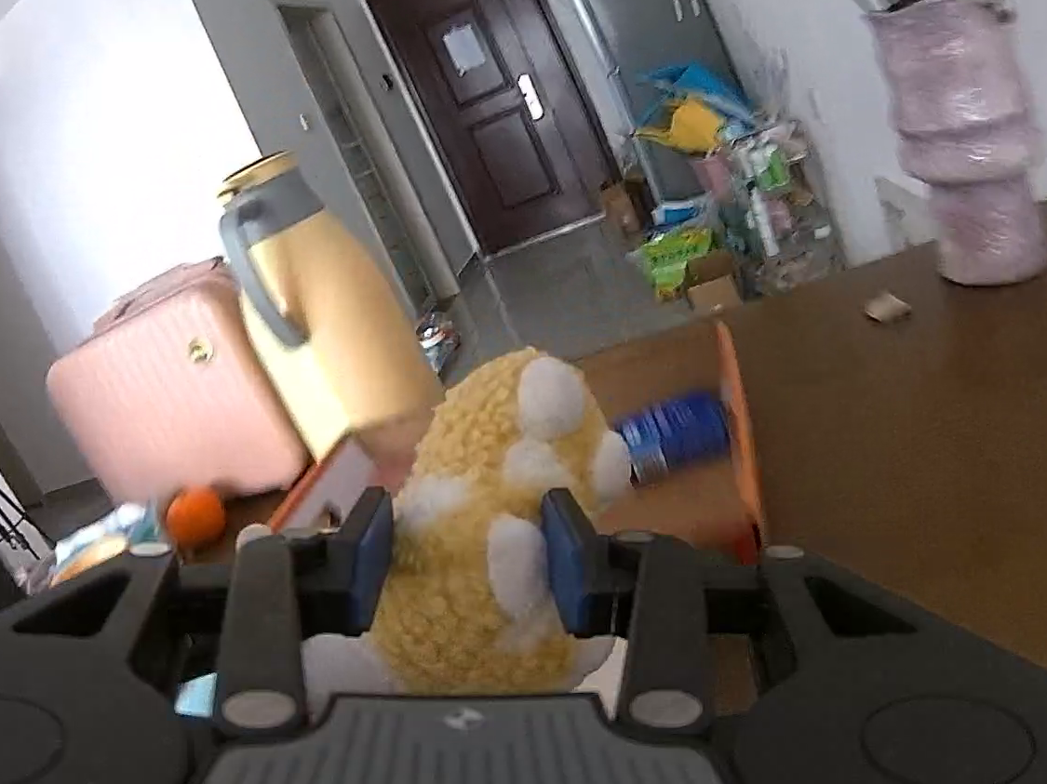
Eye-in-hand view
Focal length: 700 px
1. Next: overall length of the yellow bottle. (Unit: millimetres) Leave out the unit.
249
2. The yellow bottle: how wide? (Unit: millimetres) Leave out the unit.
128
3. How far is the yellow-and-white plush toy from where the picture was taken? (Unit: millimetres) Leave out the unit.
131
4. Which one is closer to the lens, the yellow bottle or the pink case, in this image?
yellow bottle
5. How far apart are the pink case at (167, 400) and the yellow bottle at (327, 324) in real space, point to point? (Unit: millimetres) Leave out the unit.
241
